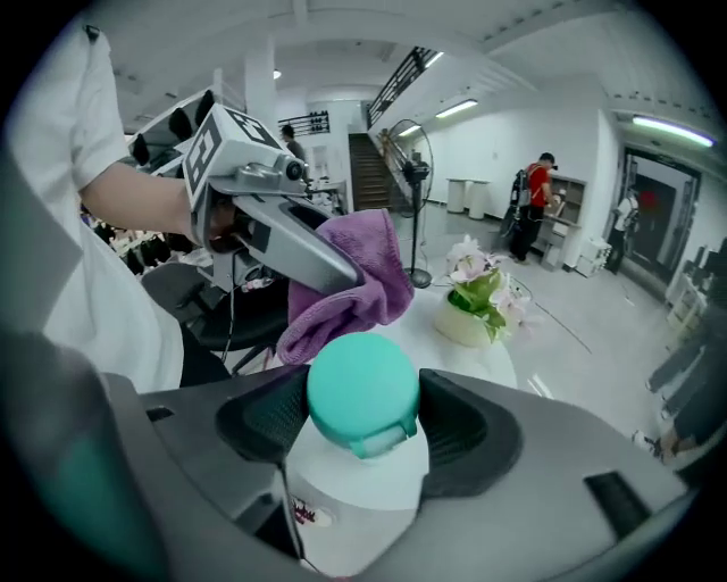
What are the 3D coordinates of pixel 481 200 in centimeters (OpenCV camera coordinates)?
(229.2, -166.1, 284.9)

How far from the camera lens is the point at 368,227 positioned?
0.122m

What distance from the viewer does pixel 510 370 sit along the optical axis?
0.258m

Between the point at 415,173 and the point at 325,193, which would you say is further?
the point at 325,193

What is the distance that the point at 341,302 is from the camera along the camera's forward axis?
96 mm

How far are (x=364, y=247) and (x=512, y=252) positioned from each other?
2.955m

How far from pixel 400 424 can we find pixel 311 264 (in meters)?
0.097

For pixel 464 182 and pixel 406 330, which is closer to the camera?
pixel 406 330

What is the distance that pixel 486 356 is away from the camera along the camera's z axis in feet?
0.971

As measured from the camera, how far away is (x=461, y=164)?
9.859 feet

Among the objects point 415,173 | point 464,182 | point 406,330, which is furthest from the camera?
point 464,182

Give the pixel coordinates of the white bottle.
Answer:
[365, 483]

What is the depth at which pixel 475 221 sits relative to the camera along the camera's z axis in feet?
9.962

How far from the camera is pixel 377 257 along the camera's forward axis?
0.114 metres

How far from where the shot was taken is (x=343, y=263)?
10.7 centimetres

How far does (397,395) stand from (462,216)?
13.713ft

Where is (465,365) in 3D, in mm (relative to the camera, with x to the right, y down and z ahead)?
(194, 159, 290)

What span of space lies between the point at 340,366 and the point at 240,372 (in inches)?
55.15
